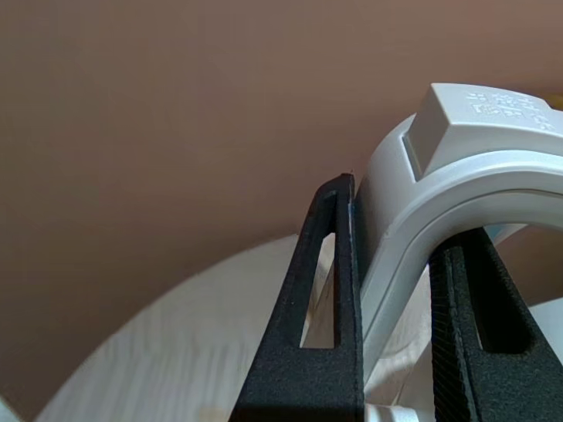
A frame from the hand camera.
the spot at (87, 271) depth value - 0.574 metres
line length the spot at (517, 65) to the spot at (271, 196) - 0.272 metres
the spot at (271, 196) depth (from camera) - 0.536 metres
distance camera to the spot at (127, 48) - 0.417 metres
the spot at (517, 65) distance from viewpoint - 0.450 metres
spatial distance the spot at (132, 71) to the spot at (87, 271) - 0.245 metres
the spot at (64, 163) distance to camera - 0.486 metres
